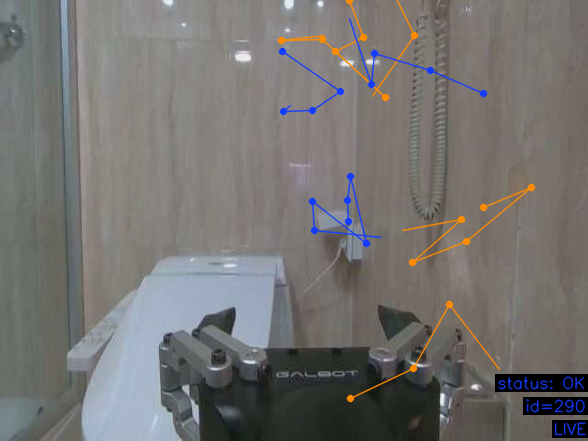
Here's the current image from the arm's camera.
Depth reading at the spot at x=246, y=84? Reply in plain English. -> 1139 mm or so.
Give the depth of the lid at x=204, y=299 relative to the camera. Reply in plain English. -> Close to 787 mm.
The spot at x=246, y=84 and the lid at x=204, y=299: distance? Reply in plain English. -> I'd say 658 mm.
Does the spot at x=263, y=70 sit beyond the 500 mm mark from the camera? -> Yes.
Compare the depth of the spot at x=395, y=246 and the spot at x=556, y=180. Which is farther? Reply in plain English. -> The spot at x=395, y=246 is the more distant one.
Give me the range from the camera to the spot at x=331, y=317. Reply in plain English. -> Looks like 1171 mm.
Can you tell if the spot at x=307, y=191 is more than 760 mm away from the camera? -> Yes.
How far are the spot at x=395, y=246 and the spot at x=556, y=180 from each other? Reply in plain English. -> About 443 mm apart.
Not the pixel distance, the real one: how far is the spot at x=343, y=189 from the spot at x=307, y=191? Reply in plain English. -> About 142 mm.
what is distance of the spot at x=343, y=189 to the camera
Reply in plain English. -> That's 1173 mm.
